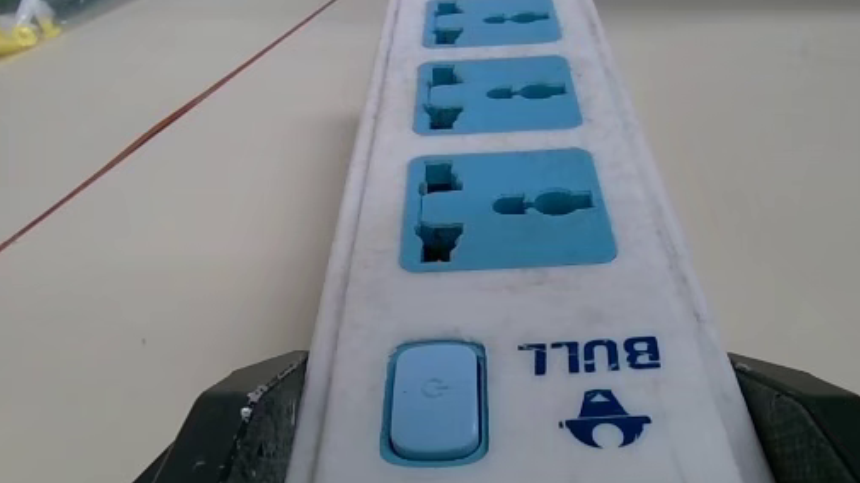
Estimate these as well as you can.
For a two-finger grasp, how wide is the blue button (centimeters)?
1.1 centimeters

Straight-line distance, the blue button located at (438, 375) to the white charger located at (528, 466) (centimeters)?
1.7 centimeters

